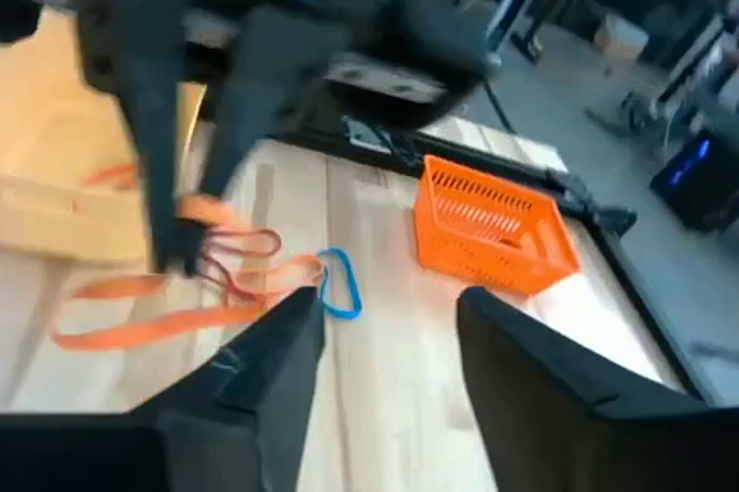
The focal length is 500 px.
Question: Compute the depth of the orange basket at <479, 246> in camera coordinates. Round it.
Answer: approx. 0.43 metres

Question: Which side would I find the orange basket on relative to my fingers, left or right?
Answer: right

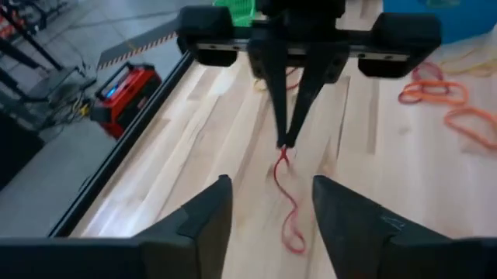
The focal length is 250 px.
Question: Compute the depth of the blue basket at <467, 15> in camera coordinates. Round it.
Answer: approx. 0.36 metres

Question: Which side would I find the blue basket at <467, 15> on relative to my fingers, left or right?
Answer: right

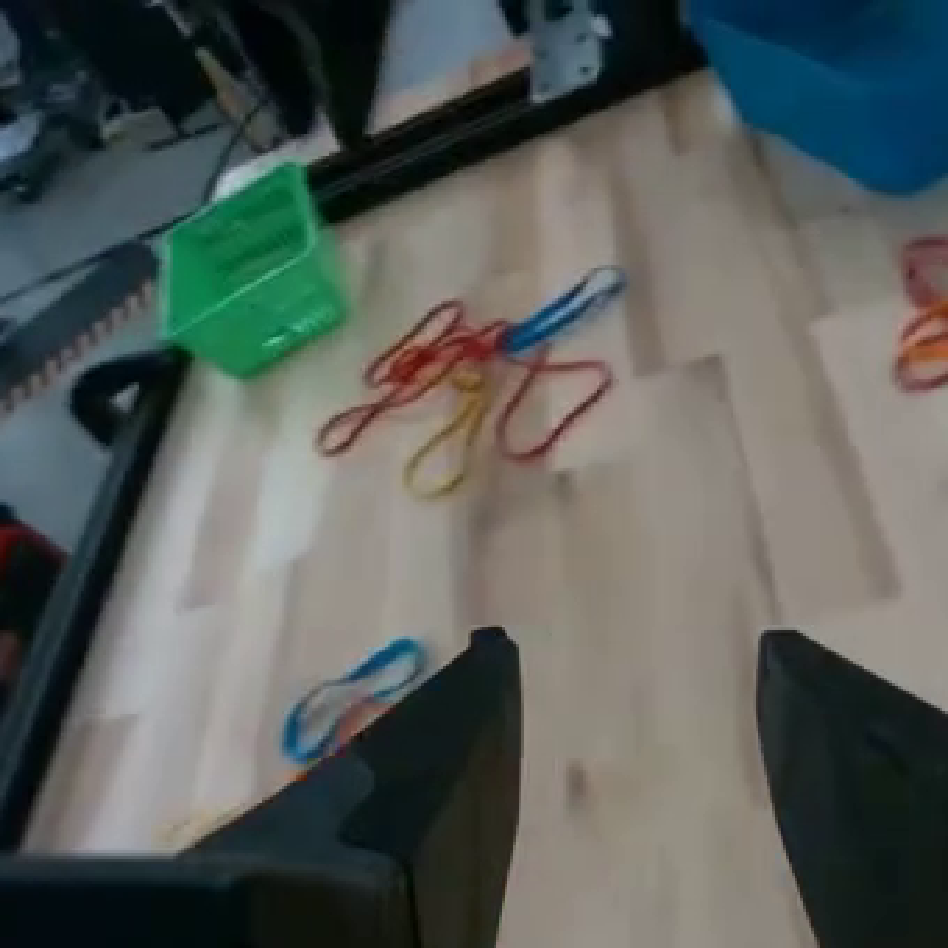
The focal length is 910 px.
Question: Compute the depth of the blue basket at <890, 82> in camera coordinates. Round it.
Answer: approx. 0.40 metres

Question: Which side would I find the blue basket at <890, 82> on relative to my fingers, left or right?
Answer: right

